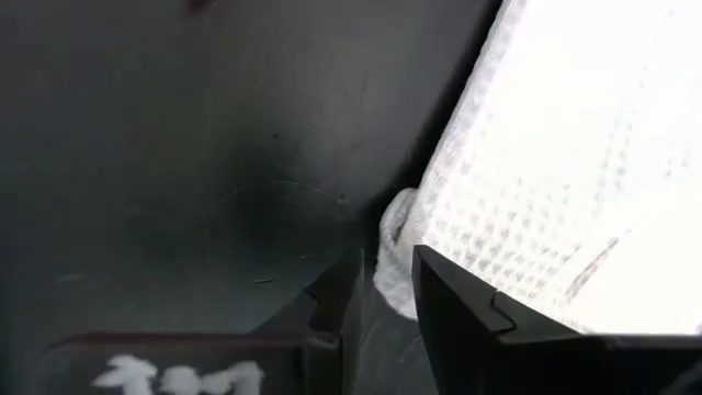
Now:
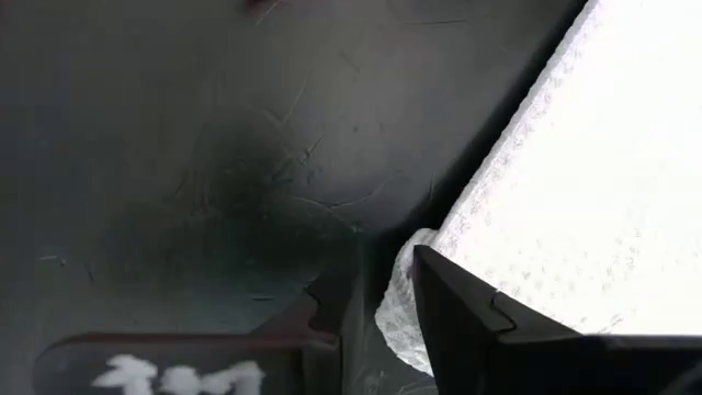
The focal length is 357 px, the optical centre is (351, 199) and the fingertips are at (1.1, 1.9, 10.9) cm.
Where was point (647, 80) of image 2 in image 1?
out of view
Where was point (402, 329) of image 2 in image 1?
[398, 286]
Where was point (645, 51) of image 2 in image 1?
out of view
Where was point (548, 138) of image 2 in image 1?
[508, 88]
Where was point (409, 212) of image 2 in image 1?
[390, 177]
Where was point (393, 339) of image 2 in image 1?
[392, 297]
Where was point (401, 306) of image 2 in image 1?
[392, 266]
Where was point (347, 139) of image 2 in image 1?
[317, 117]
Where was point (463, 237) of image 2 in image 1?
[441, 190]
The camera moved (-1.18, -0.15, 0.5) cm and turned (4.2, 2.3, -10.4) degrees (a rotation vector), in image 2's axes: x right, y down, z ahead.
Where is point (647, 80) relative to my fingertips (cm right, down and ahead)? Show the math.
In image 1: out of view, so can't triangulate
Depth ≈ 15.0 cm
Right of the camera ≈ 12.6 cm
Down from the camera ≈ -5.1 cm
Offset = (right, down, depth) − fingertips = (12.6, -5.1, 15.0) − (1.1, 1.9, 10.9) = (11.5, -7.0, 4.1) cm
Between the fingers? no
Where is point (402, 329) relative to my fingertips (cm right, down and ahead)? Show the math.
In image 1: (398, 286)
Lens distortion: small
With the camera's turn undone = (398, 286) rotated by (-4.2, -2.3, 10.4) degrees = (365, 320)
Disparity in x = 365 − 402 = -37 px
Pixels from centre = 365 − 351 = 14 px
Depth = (focal length × move right − pixels from centre × move ahead) ÷ disparity = (357 × (-1.18) − 14 × 0.5) ÷ (-37) = (-421.26 − 7) ÷ (-37) = -428.26 ÷ (-37) = 11.6 cm
Right of the camera = (x − centre x) × depth ÷ focal length = (402 − 351) × 11.6 ÷ 357 = 1.7 cm
Down from the camera = (y − centre y) × depth ÷ focal length = (329 − 199) × 11.6 ÷ 357 = 4.2 cm
Offset = (right, down, depth) − fingertips = (1.7, 4.2, 11.6) − (1.1, 1.9, 10.9) = (0.6, 2.3, 0.7) cm
Between the fingers? no
